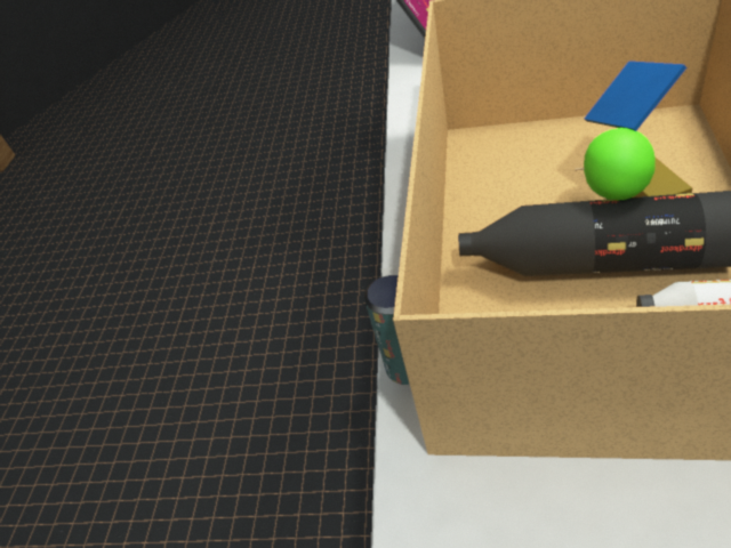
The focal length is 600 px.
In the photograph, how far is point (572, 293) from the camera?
72.9 centimetres

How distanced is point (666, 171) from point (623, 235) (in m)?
0.188

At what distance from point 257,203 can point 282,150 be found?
33.0cm

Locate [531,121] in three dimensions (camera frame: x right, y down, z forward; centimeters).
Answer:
(27.4, -25.2, 99.4)

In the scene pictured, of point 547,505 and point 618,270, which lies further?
point 618,270

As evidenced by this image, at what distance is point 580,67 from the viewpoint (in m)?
0.919

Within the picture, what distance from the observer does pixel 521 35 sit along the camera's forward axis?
894 millimetres

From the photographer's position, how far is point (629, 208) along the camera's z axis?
2.253 feet

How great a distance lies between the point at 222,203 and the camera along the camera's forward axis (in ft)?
7.300

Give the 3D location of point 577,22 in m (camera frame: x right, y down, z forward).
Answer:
(0.306, -0.364, 0.870)

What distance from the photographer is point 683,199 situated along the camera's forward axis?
681 mm

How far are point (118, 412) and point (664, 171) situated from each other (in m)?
1.451

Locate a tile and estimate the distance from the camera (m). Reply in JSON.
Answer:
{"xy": [634, 94], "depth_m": 0.697}

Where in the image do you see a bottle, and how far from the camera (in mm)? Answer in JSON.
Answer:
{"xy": [609, 235], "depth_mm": 682}

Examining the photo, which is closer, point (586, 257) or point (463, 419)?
point (463, 419)

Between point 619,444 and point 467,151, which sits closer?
point 619,444

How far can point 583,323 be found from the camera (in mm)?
447

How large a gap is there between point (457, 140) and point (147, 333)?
122.8 cm

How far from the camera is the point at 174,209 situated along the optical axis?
2261 mm
